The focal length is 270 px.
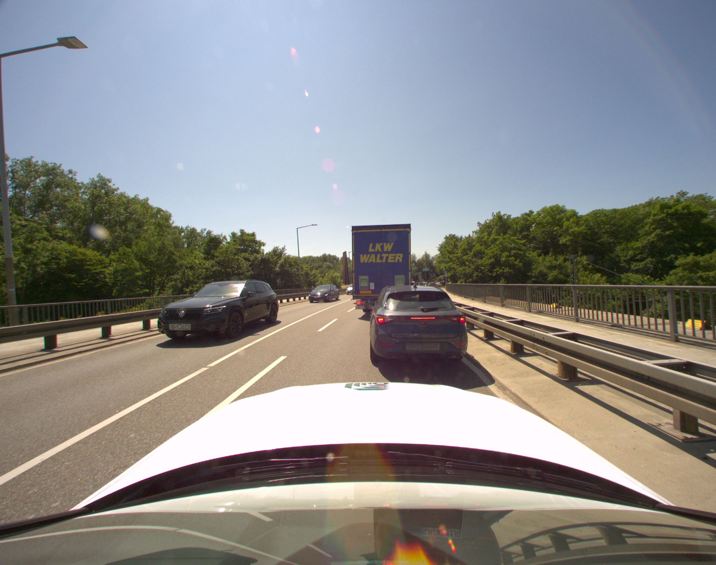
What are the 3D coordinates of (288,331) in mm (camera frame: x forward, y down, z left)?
(8707, 1613, 2427)

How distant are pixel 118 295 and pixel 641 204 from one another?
94350 mm

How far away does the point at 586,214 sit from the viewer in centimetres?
6053

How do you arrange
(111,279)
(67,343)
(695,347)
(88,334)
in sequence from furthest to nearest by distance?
1. (111,279)
2. (88,334)
3. (67,343)
4. (695,347)

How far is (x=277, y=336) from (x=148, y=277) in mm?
39005

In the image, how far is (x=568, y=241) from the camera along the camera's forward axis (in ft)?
171

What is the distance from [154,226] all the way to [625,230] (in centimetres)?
9999

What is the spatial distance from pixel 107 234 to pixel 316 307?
56.8m

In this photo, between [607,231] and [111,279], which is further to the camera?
[607,231]

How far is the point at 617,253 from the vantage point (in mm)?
51923

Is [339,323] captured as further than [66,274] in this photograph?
No

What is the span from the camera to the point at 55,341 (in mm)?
6379

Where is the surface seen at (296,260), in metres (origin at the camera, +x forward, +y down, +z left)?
(35.53, -2.65, 8.84)

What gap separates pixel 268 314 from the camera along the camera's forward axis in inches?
409

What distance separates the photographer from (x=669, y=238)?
148ft

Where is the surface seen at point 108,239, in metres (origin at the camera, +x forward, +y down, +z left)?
(54.72, -8.41, 52.00)

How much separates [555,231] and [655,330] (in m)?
66.0

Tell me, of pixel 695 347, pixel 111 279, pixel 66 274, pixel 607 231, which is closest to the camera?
pixel 695 347

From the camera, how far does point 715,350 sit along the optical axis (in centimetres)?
413

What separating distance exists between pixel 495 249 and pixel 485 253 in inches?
154

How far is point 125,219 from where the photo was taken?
55385 mm

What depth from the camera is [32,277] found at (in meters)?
32.3

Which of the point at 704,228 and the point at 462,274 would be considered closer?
the point at 462,274
